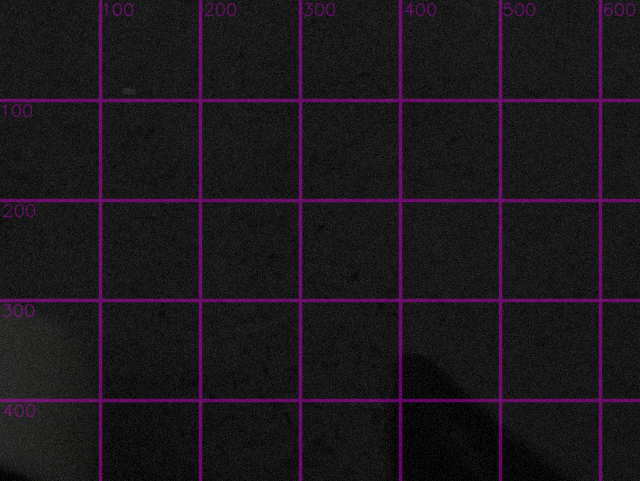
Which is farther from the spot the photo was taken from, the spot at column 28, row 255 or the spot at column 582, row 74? In terms of distance to the camera, between the spot at column 28, row 255 and the spot at column 582, row 74 the larger belongs to the spot at column 582, row 74.
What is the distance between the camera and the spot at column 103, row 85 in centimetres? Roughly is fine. The camera sees the spot at column 103, row 85 at a depth of 26 cm.
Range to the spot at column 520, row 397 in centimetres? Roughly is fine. The distance between the lens and the spot at column 520, row 397 is 19 cm.
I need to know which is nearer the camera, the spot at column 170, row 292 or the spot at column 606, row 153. Looking at the spot at column 170, row 292 and the spot at column 606, row 153, the camera sits closer to the spot at column 170, row 292.
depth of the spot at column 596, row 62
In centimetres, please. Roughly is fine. From where the picture was taken, the spot at column 596, row 62 is about 29 cm away.
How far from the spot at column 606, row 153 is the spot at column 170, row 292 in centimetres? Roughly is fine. distance from the spot at column 170, row 292 to the spot at column 606, row 153 is roughly 13 cm
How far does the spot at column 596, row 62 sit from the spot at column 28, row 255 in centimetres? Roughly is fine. A straight line from the spot at column 28, row 255 to the spot at column 596, row 62 would be 19 cm long.
